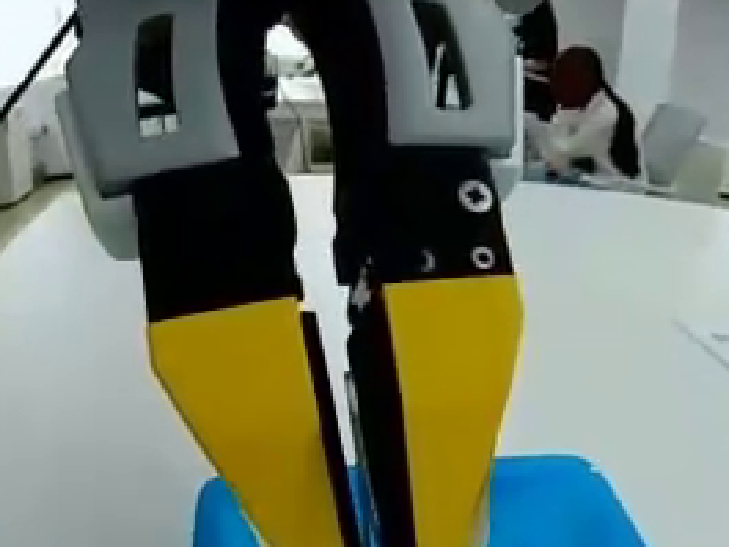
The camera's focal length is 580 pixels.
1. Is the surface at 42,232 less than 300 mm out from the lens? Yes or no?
no
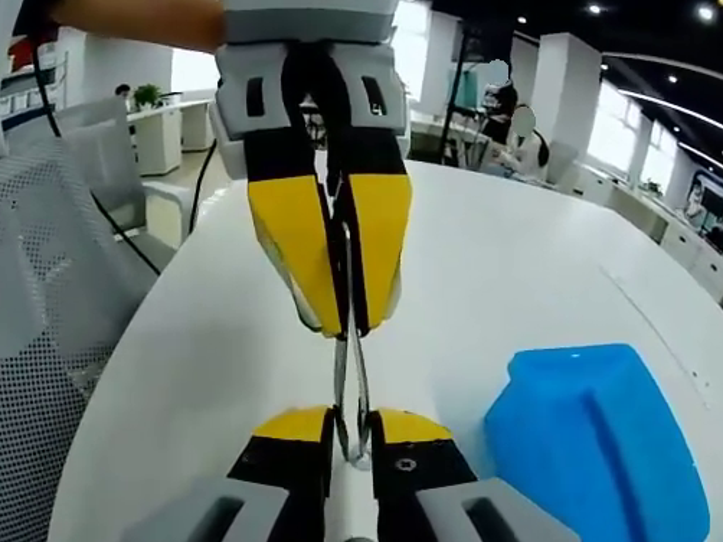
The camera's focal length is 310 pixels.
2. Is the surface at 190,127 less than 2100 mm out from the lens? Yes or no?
no
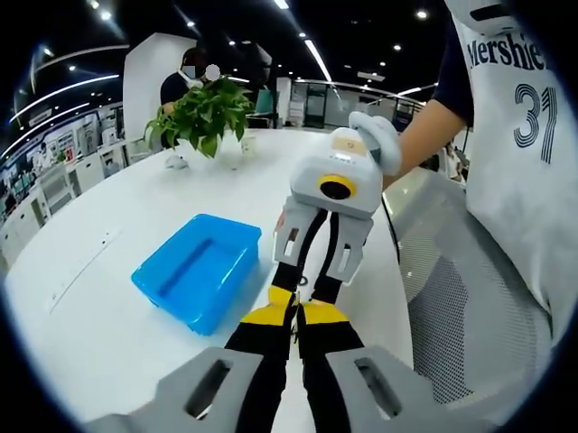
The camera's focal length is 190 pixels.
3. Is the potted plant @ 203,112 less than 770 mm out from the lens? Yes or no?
yes
